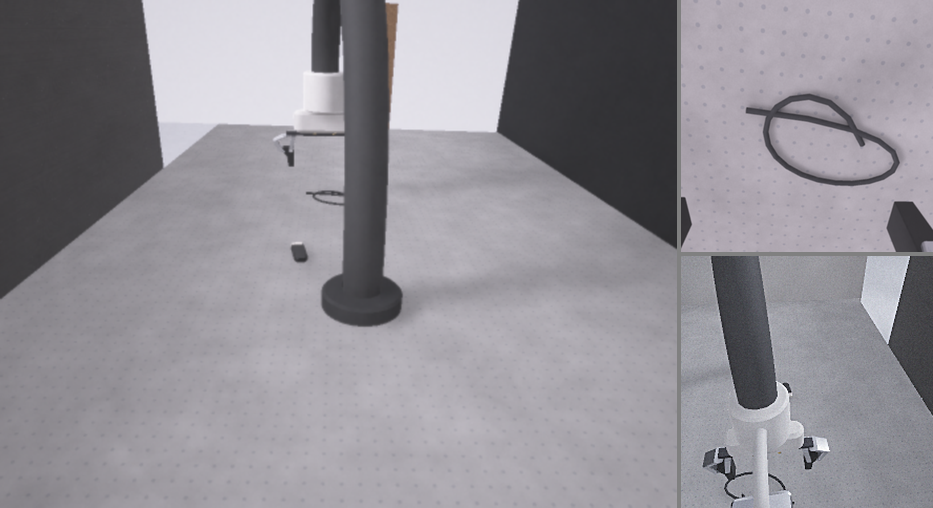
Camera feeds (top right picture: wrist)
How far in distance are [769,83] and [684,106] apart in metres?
0.06

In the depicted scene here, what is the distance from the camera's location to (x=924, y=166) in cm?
19.8

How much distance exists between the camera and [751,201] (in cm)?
20.7

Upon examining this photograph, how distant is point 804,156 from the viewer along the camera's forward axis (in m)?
0.19

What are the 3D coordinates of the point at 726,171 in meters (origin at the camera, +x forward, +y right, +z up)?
(0.191, -0.064, -0.037)

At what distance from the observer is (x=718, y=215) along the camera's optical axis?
0.21 metres

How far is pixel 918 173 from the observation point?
0.661 ft

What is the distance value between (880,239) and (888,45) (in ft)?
0.59

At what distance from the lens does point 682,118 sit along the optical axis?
16.7 centimetres

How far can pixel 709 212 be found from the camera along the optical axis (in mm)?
211

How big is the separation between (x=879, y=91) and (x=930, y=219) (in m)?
0.14

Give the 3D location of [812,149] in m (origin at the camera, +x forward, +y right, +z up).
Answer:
(0.185, 0.004, -0.018)

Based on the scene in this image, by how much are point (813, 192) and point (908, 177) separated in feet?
0.26

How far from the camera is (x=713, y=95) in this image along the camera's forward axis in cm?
16.1

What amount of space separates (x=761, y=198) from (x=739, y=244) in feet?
0.21

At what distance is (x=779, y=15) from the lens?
0.462ft

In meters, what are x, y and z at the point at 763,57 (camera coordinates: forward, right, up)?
(0.151, -0.027, 0.043)
